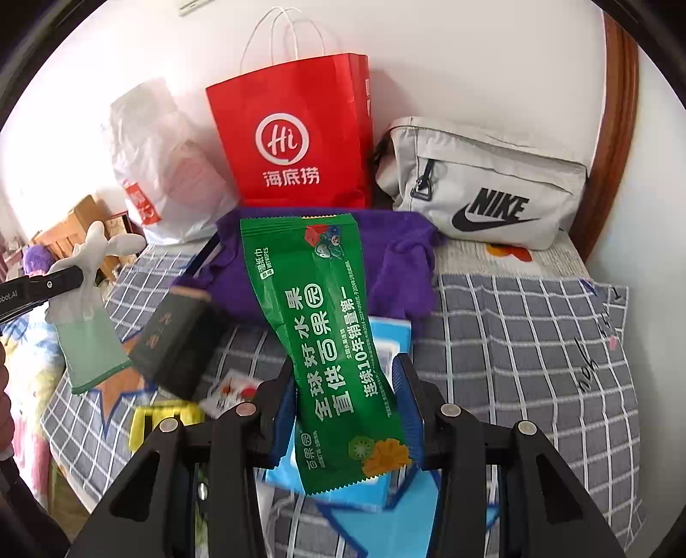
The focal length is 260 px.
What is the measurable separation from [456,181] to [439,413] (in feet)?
1.10

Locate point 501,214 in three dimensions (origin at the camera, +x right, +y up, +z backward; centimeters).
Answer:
(22.2, 11.2, -32.6)

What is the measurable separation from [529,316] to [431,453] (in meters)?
0.31

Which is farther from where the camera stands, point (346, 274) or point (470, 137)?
point (470, 137)

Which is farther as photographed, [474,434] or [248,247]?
[248,247]

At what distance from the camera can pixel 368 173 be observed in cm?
38.8

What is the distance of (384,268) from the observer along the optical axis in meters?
0.33

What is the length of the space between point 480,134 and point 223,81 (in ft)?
1.24

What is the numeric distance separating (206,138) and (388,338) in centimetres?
53.8

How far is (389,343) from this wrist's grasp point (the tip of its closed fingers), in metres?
0.09

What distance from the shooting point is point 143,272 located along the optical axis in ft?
1.32

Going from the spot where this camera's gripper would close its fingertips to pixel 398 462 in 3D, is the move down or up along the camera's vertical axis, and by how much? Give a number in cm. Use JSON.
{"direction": "down", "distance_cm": 3.4}

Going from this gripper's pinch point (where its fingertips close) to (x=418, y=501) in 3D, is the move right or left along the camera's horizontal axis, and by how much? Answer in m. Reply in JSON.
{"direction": "right", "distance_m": 0.058}

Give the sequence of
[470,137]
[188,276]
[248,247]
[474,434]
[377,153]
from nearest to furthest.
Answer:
[474,434] < [248,247] < [470,137] < [188,276] < [377,153]

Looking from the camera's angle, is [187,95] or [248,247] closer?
[248,247]

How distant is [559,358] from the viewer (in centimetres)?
23.5

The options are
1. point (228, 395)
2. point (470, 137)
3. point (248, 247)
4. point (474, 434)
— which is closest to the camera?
point (474, 434)

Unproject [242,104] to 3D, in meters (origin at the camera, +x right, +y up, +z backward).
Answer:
(-0.154, 0.273, -0.290)

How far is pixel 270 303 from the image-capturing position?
0.333ft

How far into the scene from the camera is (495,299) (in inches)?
11.98

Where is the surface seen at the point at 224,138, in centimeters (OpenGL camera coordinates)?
(-20.1, 24.7, -33.9)

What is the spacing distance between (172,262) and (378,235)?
37.6cm

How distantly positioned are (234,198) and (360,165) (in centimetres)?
25.2

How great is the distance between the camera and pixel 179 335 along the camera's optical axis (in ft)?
0.77

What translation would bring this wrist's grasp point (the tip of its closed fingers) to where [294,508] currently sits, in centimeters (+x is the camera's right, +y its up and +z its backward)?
(-4.8, -15.4, -4.1)

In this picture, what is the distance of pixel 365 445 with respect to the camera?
3.62 inches

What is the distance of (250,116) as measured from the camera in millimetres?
305
